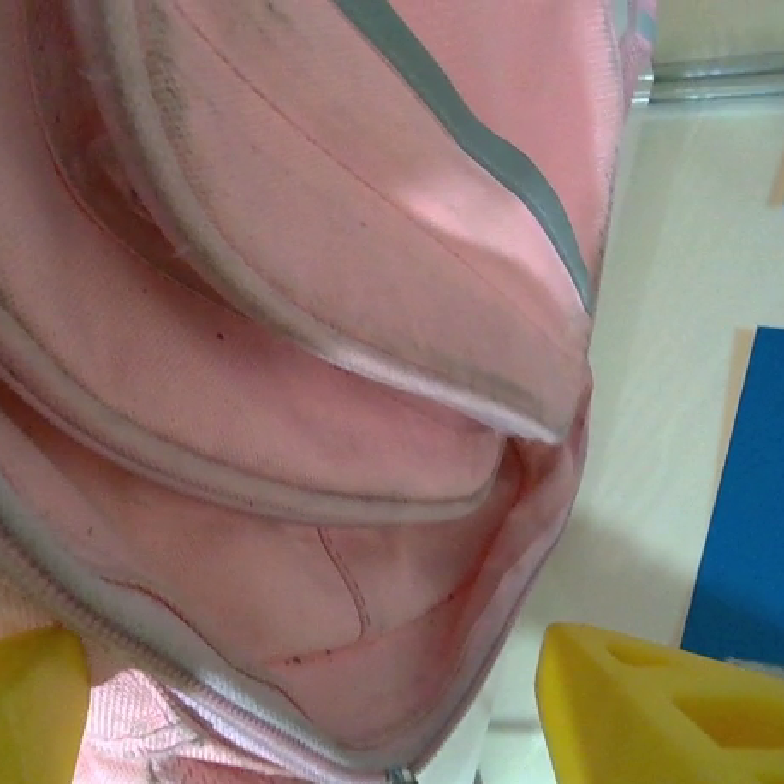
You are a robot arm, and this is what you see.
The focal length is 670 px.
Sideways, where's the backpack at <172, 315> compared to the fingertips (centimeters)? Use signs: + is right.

-2.6

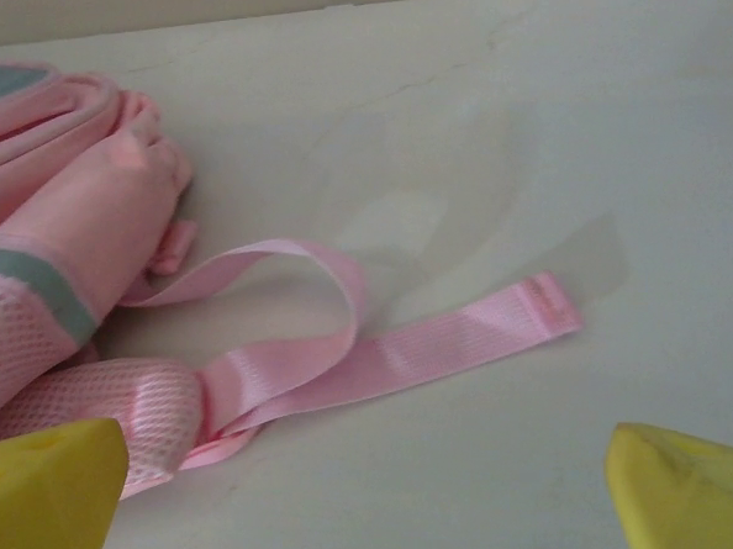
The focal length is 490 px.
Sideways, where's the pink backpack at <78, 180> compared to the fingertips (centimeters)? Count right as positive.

-10.6

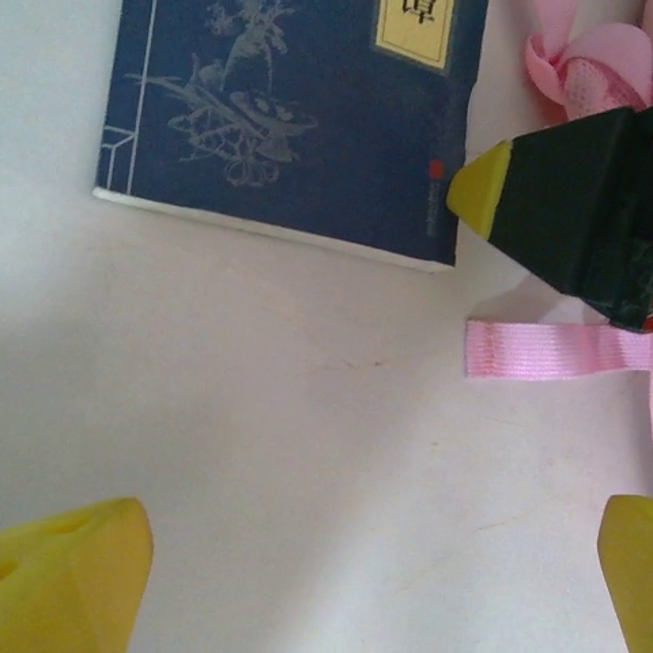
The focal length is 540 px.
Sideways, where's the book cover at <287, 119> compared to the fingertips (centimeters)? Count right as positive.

-3.1

